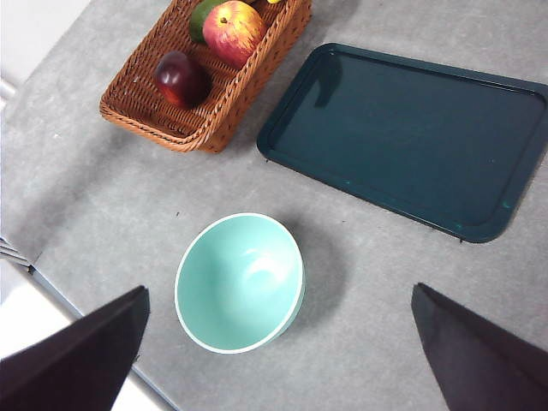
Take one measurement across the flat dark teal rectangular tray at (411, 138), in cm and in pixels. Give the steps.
Physical size ≈ 26.9 cm
Edge pixels: (296, 77), (532, 174)
Size in pixels = √((532 - 296)² + (174 - 77)²) = 255 px
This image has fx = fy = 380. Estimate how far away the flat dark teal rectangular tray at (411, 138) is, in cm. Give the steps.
Distance = focal length · physical size / size in pixels = 380 · 26.9 / 255 = 40.1 cm
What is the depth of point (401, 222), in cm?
35.3
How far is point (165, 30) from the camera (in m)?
0.52
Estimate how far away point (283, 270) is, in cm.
37.7
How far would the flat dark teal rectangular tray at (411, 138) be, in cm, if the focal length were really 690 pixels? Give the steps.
Distance = focal length · physical size / size in pixels = 690 · 26.9 / 255 = 72.8 cm
